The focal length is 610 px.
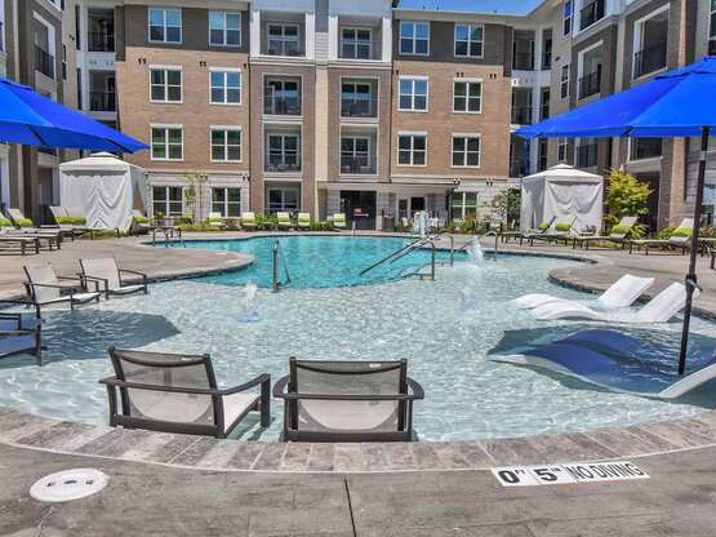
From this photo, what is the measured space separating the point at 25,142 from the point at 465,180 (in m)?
29.5

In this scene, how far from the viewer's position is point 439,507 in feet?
9.68

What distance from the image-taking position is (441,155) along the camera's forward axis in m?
34.8

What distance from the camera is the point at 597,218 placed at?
2527 centimetres

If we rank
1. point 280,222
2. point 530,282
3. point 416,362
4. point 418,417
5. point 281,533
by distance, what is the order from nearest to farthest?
point 281,533 → point 418,417 → point 416,362 → point 530,282 → point 280,222

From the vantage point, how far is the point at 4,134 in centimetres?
744

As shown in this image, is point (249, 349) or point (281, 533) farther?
point (249, 349)

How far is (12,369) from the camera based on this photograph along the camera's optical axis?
6.13m

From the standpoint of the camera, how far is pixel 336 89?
111ft

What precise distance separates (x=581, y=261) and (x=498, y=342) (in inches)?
447

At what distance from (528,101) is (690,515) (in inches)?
1615

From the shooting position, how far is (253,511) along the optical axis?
2895 mm

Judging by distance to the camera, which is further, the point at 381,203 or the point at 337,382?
the point at 381,203

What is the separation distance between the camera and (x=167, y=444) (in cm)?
367

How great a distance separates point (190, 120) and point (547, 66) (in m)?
22.9

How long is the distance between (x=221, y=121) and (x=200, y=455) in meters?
32.0

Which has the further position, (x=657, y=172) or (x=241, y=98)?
(x=241, y=98)

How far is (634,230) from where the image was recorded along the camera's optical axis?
2324 centimetres

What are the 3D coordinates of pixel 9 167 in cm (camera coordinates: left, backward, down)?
(1445, -2517, -420)

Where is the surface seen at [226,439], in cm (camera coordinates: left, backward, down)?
(88, -405, 114)

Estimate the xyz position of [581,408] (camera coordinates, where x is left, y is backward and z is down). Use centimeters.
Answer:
(-198, -537, 124)

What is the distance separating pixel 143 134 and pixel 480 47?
1963 cm

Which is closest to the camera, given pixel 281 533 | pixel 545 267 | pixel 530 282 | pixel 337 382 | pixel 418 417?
pixel 281 533
